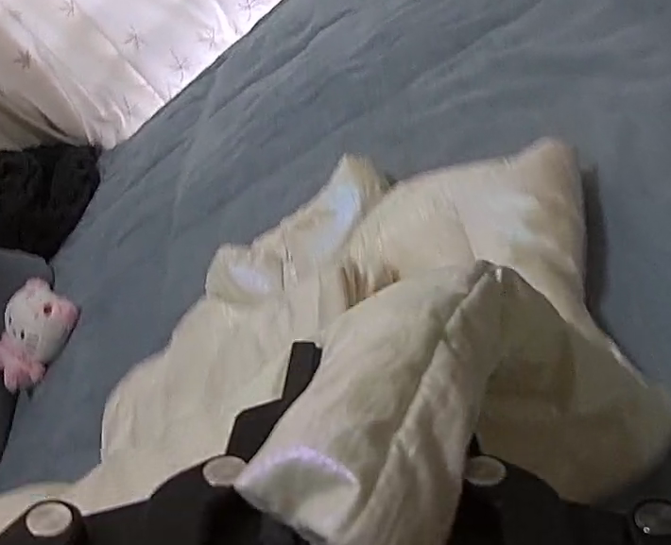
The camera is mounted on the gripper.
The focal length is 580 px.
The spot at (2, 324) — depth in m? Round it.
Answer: About 1.10 m
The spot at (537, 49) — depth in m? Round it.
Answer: About 0.53 m
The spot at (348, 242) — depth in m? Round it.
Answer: About 0.45 m
